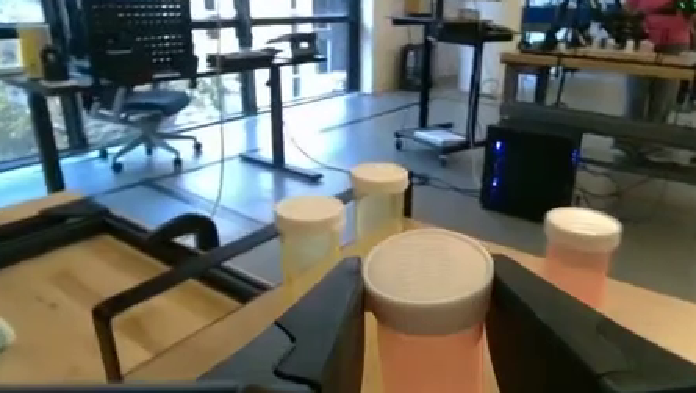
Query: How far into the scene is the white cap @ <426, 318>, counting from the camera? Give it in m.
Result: Measured from the camera, the white cap @ <426, 318> is 0.094 m away.
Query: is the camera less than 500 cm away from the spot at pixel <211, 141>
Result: yes
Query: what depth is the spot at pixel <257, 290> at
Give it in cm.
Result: Seen from the camera, the spot at pixel <257, 290> lies at a depth of 50.4 cm.
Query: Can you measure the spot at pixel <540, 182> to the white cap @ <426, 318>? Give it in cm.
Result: The distance separating the spot at pixel <540, 182> and the white cap @ <426, 318> is roughly 269.1 cm.
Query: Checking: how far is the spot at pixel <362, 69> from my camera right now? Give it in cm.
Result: The estimated depth of the spot at pixel <362, 69> from the camera is 515.6 cm.
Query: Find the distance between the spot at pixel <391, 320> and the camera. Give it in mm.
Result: In this image, the depth of the spot at pixel <391, 320> is roughly 98 mm.
